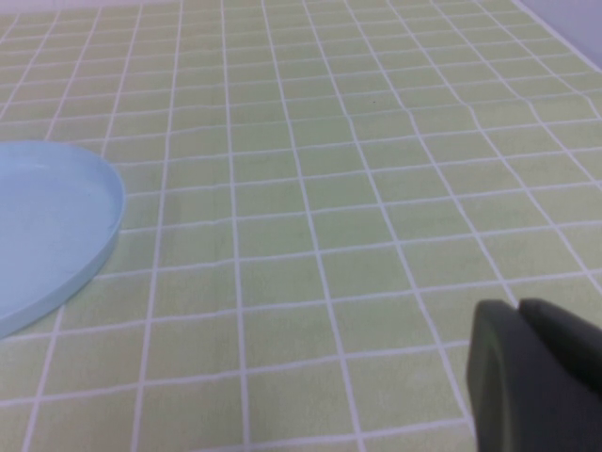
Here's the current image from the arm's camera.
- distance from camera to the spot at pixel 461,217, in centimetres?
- 36.9 centimetres.
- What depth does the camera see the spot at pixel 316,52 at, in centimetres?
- Somewhere near 57.1 centimetres.
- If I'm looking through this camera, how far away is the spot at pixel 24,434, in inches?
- Roughly 10.2 inches.
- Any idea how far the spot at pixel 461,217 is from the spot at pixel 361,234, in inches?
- They're about 2.6 inches apart.
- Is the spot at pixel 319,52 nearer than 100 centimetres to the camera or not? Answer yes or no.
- Yes
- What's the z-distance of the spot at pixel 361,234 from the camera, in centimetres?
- Approximately 35.8 centimetres.
